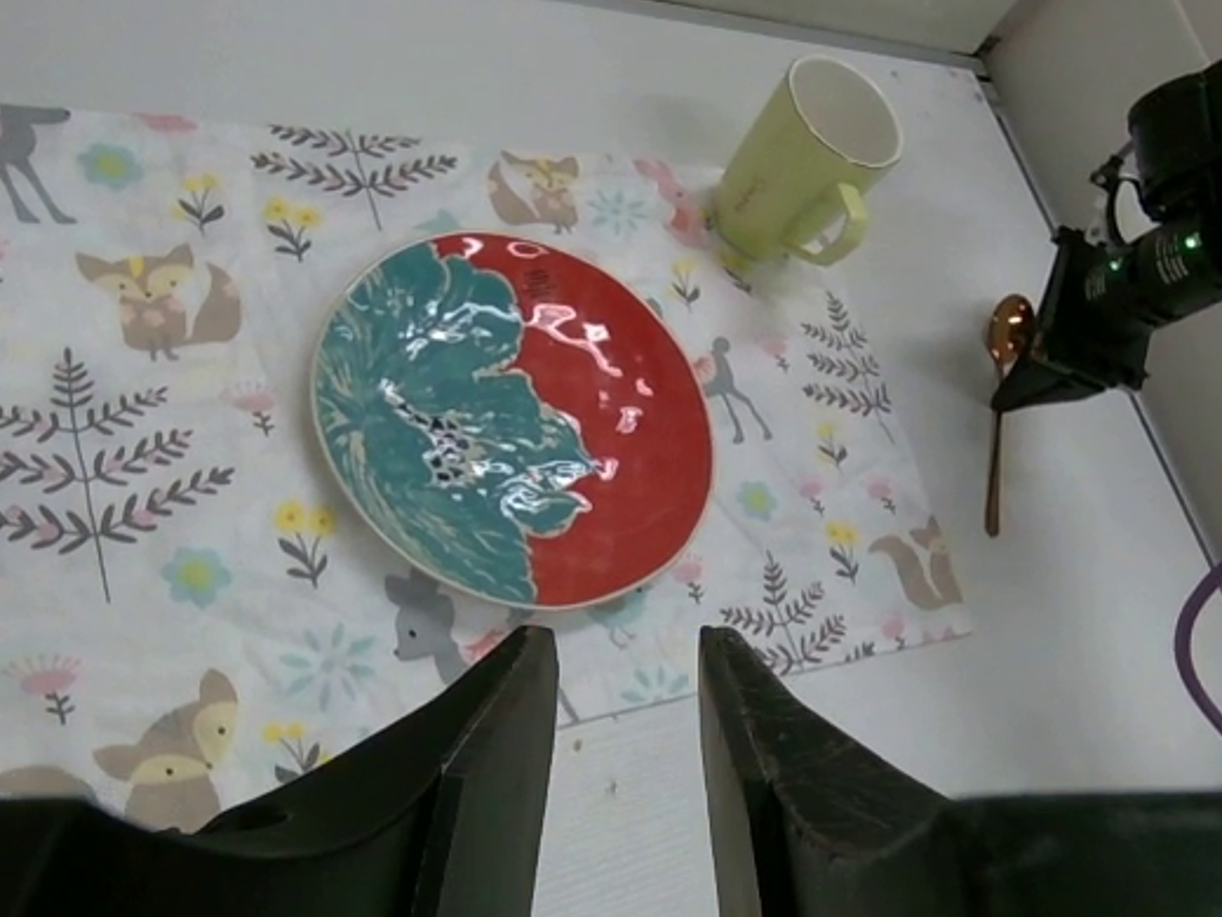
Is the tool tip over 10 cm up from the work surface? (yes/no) yes
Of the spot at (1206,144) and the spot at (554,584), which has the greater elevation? It's the spot at (1206,144).
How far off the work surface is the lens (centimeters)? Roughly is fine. The camera is at 42 cm.
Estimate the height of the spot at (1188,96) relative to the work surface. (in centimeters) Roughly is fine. Its height is 22 cm.
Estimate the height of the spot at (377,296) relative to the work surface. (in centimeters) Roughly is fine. Its height is 2 cm.
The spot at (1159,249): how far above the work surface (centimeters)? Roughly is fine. Its height is 17 cm.
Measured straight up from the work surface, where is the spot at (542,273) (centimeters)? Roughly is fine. It's 2 cm up.
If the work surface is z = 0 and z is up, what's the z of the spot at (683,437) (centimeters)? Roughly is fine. It's 2 cm up.
